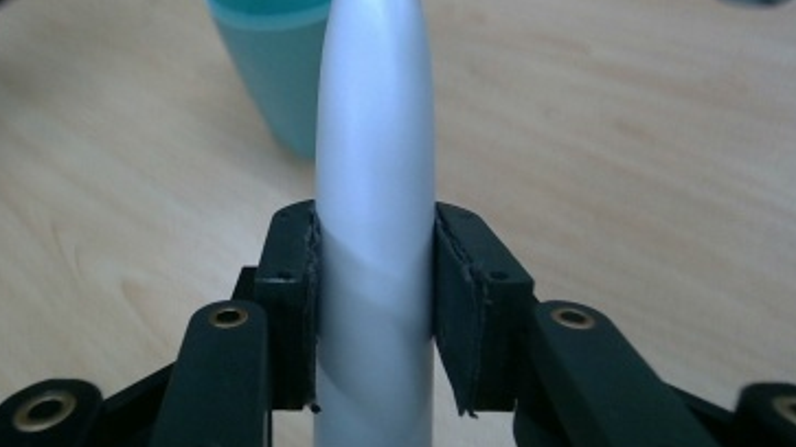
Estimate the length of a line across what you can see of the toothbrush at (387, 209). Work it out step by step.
Actual size ≈ 2.3 cm
Edges: (316, 209), (432, 210)
Apparent size = √((432 − 316)² + (210 − 209)²) = 116 px
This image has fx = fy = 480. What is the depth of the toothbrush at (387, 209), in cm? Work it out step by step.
Depth = focal length × actual size ÷ apparent size = 480 × 2.3 ÷ 116 = 9.5 cm
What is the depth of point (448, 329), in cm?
8.7
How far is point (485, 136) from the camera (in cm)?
27.5
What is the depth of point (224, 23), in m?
0.216
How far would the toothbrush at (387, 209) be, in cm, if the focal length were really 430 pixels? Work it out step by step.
Depth = focal length × actual size ÷ apparent size = 430 × 2.3 ÷ 116 = 8.5 cm
